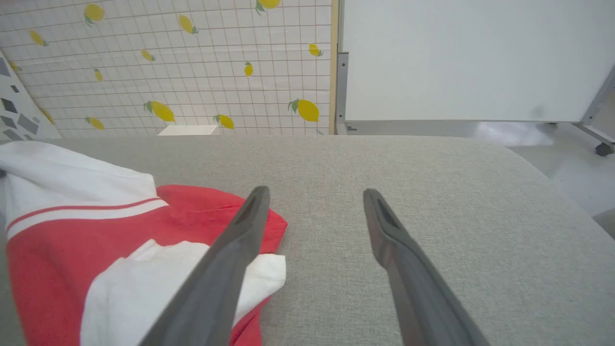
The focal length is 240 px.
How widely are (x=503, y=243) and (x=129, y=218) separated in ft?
1.165

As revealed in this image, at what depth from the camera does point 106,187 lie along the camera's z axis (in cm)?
19.6

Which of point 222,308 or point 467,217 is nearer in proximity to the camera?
point 222,308

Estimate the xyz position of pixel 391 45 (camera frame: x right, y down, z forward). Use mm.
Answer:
(335, -502, 934)

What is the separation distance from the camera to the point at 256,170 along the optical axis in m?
0.342

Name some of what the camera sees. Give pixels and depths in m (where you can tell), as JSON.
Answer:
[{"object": "whiteboard", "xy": [471, 57], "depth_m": 0.942}, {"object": "garment", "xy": [72, 240]}]

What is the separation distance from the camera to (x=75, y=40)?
2.644 ft

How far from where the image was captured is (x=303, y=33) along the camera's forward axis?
30.07 inches

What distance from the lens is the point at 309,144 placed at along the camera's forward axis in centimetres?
40.8

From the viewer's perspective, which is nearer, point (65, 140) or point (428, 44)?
point (65, 140)

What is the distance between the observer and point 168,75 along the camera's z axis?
0.874m

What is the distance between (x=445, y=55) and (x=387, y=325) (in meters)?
1.087

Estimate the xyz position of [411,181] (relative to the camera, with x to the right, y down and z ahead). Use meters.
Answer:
(0.139, 0.014, 0.315)

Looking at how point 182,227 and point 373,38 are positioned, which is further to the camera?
point 373,38

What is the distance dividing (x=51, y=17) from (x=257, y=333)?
1.232 metres

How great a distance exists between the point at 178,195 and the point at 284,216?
4.46 inches

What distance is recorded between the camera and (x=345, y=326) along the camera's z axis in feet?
0.588

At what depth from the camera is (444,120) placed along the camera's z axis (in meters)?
1.128
